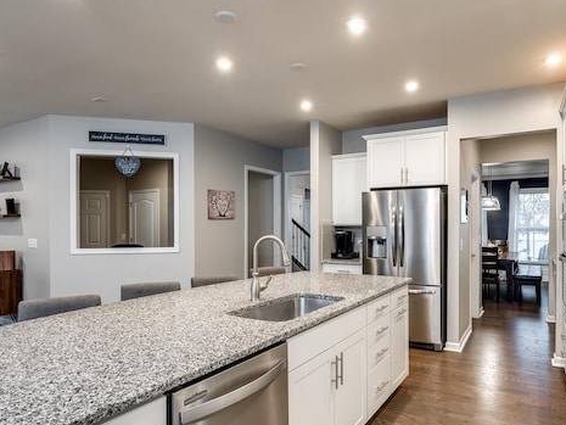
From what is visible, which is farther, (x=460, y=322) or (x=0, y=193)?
(x=0, y=193)

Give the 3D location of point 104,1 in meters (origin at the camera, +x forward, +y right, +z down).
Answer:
(2.47, -1.06, -1.25)

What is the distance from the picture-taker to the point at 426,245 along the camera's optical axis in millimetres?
3952

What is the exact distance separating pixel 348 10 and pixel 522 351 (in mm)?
3657

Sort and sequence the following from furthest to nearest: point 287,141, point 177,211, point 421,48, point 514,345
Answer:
point 287,141 → point 177,211 → point 514,345 → point 421,48

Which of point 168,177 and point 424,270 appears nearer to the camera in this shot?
point 424,270

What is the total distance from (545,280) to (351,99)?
7.57 meters

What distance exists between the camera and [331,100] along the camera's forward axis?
13.7 feet

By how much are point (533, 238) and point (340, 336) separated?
857cm

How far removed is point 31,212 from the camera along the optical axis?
5357 millimetres

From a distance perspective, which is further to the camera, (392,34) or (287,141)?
(287,141)

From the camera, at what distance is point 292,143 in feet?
21.3

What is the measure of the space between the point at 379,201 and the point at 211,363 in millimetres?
3349

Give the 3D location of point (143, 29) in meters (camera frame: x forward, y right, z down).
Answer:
(2.79, -0.94, -1.24)

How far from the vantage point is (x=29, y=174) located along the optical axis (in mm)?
5397

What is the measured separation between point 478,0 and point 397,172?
89.2 inches

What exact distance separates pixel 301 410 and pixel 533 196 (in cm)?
906

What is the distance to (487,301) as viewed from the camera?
21.0 feet

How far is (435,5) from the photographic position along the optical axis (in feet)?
7.64

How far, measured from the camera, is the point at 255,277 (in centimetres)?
229

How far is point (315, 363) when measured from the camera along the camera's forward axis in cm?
182

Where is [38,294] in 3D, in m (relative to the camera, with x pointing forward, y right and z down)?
(5.18, -3.07, 1.04)

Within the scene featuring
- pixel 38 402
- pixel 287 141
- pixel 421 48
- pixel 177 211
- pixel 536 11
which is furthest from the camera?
pixel 287 141
